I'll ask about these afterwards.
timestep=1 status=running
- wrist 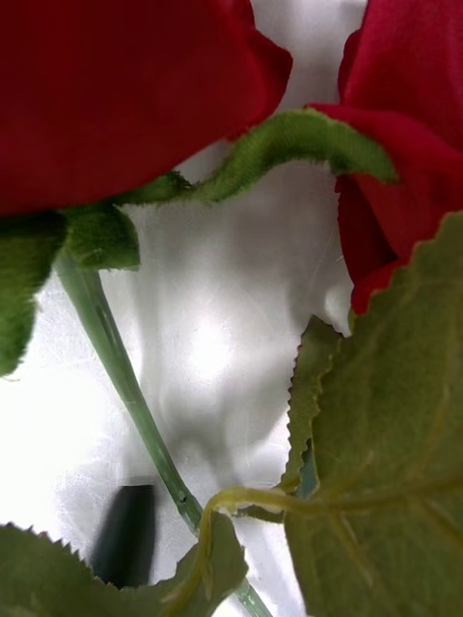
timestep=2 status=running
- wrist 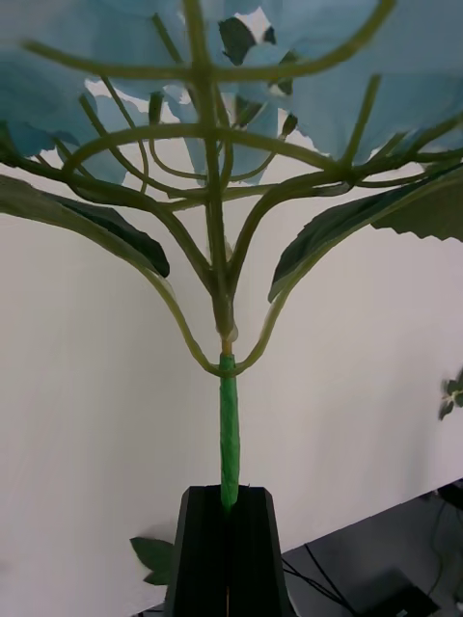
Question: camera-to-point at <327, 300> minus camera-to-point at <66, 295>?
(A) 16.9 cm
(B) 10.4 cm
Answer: A

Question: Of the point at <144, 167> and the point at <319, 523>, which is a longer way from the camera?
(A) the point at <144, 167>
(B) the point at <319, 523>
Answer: B

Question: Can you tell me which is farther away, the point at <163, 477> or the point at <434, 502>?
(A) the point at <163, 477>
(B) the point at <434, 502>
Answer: B

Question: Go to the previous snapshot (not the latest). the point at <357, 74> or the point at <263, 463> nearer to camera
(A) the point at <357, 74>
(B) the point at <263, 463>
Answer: A

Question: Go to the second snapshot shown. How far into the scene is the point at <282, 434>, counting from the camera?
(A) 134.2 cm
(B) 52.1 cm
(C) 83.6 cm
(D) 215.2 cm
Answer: B

